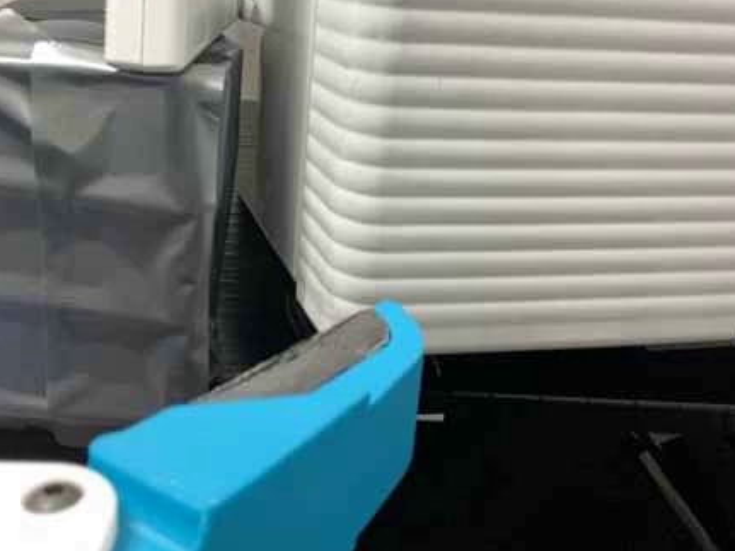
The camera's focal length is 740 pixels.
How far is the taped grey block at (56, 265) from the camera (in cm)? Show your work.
Actual span ≈ 12.4 cm
Edges: (45, 427), (75, 19)
Span in the image = √((75 − 45)² + (427 − 19)²) = 409 px
Distance = focal length × actual span ÷ span in the image = 740 × 12.4 ÷ 409 = 22.4 cm
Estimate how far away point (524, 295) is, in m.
0.20
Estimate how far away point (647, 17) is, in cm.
17.8
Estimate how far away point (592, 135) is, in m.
0.19
